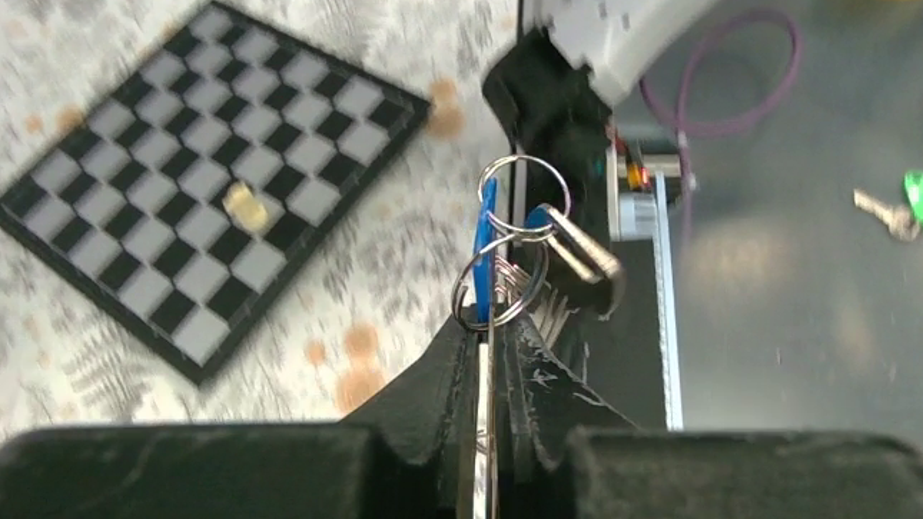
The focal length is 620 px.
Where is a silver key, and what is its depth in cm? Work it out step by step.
Pixel: (899, 220)
Edges: (862, 190), (917, 235)
Size in the image = √((917 − 862)² + (235 − 190)²) = 71 px
True size ≈ 5.4 cm
Distance from the camera = focal length × true size ÷ size in the image = 620 × 5.4 ÷ 71 = 47.2 cm
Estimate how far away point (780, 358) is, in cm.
45.6
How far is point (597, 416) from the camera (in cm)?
8.1
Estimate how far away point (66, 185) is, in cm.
58.3
